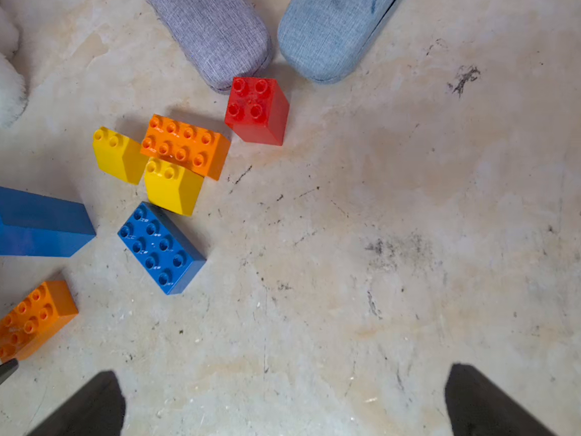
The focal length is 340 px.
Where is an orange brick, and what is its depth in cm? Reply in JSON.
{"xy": [44, 312], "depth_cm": 27.0}
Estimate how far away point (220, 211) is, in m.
0.267
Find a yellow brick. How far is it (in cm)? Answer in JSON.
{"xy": [172, 184], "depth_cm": 24.9}
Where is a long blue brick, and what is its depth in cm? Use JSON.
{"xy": [10, 222], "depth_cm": 22.5}
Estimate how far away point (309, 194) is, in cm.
25.1
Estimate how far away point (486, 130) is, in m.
0.228
